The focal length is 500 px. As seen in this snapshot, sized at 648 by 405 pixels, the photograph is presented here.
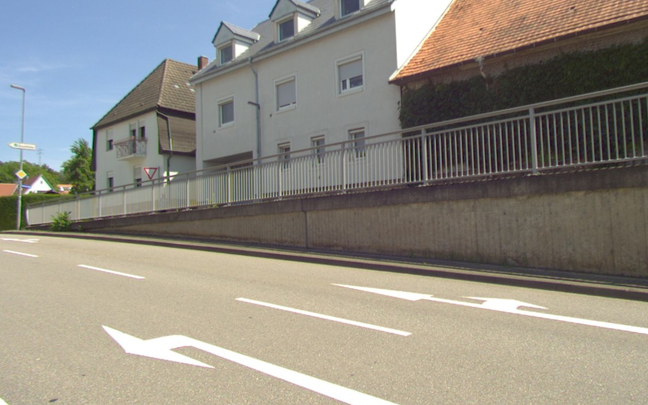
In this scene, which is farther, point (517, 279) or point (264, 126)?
point (264, 126)

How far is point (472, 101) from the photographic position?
660 inches

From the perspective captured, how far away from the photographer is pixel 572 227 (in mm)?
8497

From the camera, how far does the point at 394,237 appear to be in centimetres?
1126

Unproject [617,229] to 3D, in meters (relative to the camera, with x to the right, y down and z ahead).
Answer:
(4.83, 0.43, 8.01)

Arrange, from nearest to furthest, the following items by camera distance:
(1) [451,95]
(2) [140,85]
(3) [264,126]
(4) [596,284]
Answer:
(4) [596,284]
(1) [451,95]
(3) [264,126]
(2) [140,85]

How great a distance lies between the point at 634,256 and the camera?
25.7 ft

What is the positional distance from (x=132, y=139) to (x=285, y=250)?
2094 centimetres

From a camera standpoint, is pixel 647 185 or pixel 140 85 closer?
pixel 647 185

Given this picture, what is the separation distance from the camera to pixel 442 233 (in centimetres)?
1038

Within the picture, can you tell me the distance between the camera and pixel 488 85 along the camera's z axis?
1651cm

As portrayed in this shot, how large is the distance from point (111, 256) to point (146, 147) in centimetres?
1873

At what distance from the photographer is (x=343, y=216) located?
40.7 feet

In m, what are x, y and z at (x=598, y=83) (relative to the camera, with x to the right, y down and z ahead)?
(8.00, -3.37, 14.14)

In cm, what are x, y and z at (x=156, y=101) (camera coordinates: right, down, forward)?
(-1024, -607, 3172)

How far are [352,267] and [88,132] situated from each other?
31153 mm

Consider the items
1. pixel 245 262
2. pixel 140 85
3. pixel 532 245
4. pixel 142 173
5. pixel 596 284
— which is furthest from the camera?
pixel 140 85

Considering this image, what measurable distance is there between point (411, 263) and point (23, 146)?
2827cm

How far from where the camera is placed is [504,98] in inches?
632

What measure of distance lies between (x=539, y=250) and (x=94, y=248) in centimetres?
1459

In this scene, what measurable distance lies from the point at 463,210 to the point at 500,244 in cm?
100

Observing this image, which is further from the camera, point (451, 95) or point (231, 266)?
point (451, 95)

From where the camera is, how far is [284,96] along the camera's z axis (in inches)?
932
